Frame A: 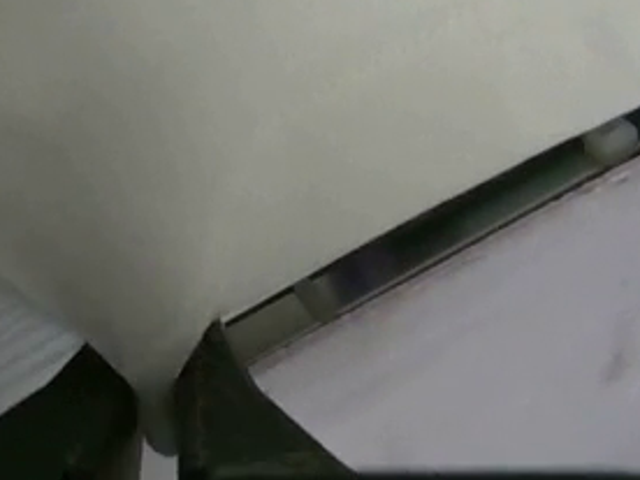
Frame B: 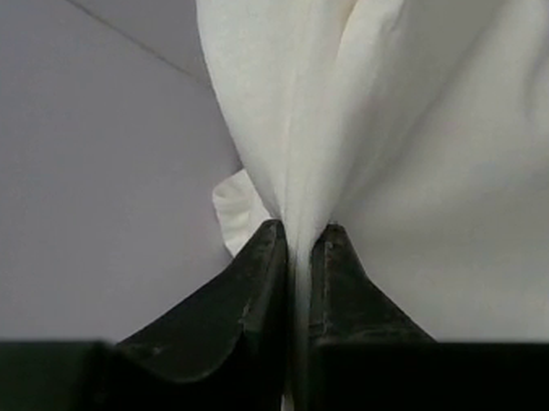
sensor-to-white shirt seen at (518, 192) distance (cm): 17.4
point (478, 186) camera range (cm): 16.7
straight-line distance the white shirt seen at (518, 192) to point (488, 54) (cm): 4.0
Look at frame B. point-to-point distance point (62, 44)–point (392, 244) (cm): 27.0
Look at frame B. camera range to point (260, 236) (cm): 13.4
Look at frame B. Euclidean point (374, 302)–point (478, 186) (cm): 8.4
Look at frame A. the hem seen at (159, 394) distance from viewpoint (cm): 13.8
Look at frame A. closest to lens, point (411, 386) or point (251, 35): point (251, 35)
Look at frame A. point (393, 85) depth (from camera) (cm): 12.7
